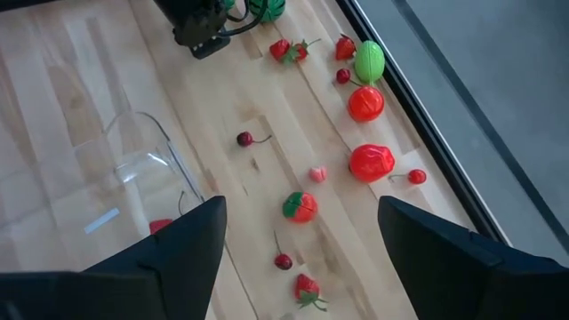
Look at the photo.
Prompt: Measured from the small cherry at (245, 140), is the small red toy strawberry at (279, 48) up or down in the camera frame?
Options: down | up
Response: up

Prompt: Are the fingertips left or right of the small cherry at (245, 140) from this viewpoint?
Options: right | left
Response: right

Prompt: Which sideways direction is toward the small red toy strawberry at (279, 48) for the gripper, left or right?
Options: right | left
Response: left

